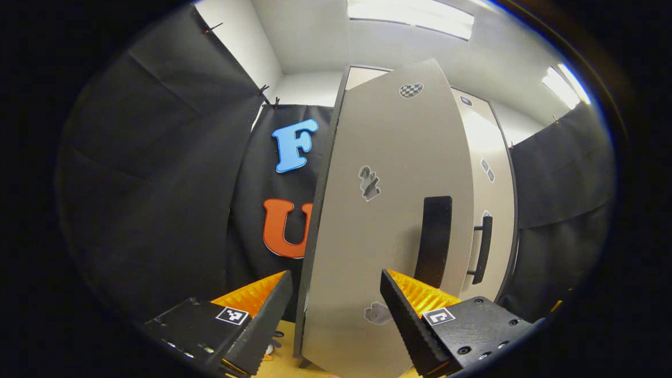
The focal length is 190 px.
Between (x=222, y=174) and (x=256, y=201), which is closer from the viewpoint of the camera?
(x=222, y=174)

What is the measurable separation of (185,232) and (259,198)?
409mm

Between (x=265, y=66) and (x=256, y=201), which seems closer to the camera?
(x=256, y=201)

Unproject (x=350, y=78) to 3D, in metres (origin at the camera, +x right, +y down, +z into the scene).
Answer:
(0.039, -0.351, 0.425)

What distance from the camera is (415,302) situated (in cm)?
8.4

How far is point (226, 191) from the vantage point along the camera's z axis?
70.0cm

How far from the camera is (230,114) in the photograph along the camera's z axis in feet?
2.21

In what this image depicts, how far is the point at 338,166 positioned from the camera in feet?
1.18

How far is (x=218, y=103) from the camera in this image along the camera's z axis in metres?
0.58

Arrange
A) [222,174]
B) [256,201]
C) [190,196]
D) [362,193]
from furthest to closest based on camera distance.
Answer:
[256,201] → [222,174] → [190,196] → [362,193]

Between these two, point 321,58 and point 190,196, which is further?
point 321,58

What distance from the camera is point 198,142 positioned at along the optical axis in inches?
20.60

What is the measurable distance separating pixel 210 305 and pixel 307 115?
1047mm

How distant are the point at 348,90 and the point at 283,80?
1.65 metres

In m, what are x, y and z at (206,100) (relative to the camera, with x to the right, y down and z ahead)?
(-0.515, -0.398, 0.506)

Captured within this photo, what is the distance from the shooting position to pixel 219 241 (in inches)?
24.92

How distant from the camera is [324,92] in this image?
1.50 meters

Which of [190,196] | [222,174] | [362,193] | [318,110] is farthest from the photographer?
[318,110]

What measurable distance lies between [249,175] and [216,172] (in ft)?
0.66

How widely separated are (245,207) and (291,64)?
70.94 inches

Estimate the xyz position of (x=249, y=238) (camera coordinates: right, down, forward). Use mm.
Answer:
(-406, 259, 757)

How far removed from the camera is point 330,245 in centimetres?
32.0

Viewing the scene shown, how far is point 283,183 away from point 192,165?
44.2cm
